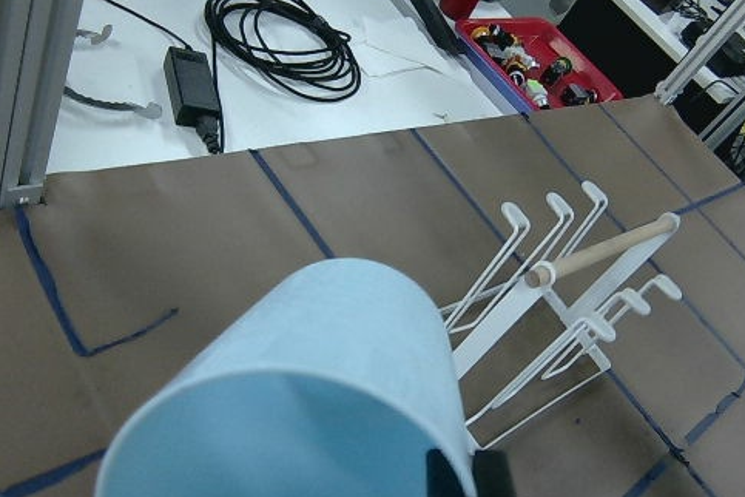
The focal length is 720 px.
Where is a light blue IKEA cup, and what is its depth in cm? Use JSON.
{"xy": [286, 442], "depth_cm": 20.0}
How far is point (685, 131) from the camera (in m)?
1.357
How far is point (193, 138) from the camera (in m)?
0.805
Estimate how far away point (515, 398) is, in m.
0.678
